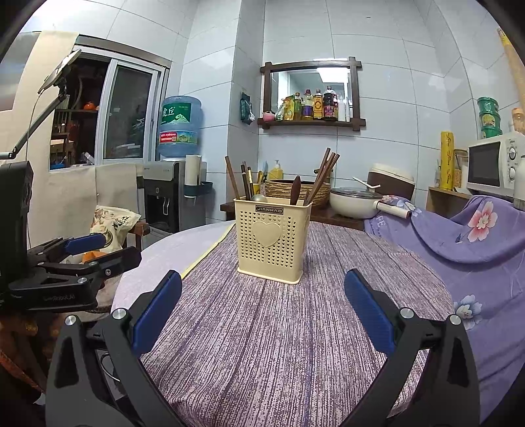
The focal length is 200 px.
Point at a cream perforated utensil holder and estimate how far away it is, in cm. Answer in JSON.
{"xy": [272, 240], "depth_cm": 37.0}
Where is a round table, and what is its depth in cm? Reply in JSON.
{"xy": [262, 345], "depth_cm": 22.0}
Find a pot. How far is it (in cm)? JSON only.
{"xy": [356, 200], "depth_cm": 86.3}
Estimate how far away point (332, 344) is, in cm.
21.3
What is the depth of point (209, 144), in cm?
121.6
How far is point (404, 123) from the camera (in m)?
1.026
